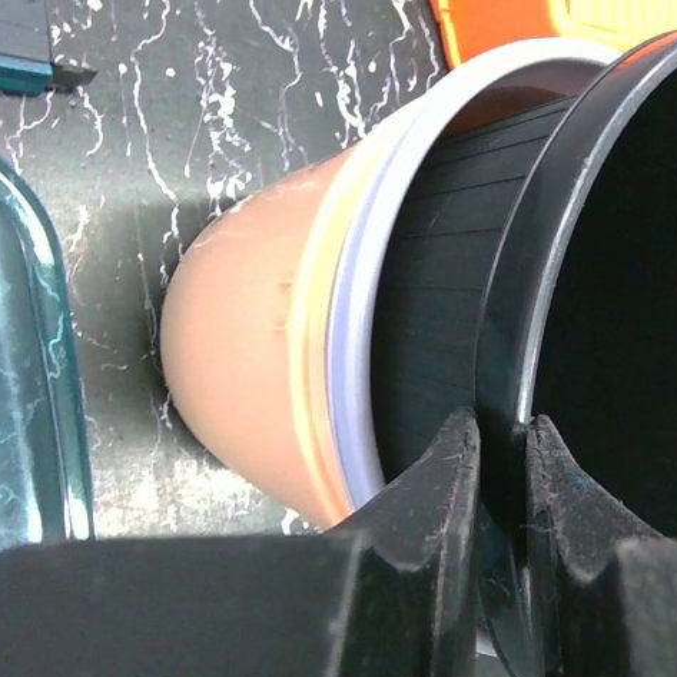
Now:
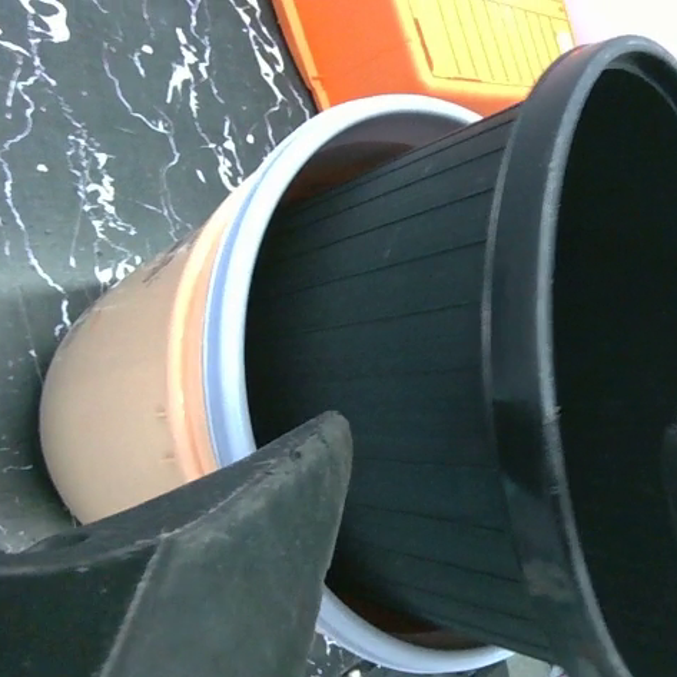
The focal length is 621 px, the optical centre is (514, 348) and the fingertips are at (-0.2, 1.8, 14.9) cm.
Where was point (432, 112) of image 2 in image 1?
[593, 61]
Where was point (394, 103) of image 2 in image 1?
[560, 50]
